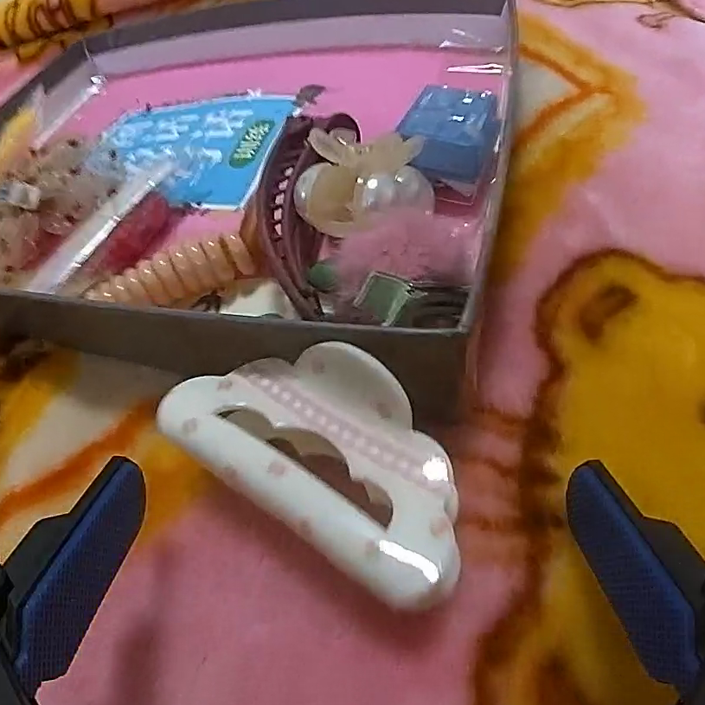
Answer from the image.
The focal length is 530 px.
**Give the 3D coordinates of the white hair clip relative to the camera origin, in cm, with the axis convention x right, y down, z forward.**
(-0.4, 1.8, 11.4)

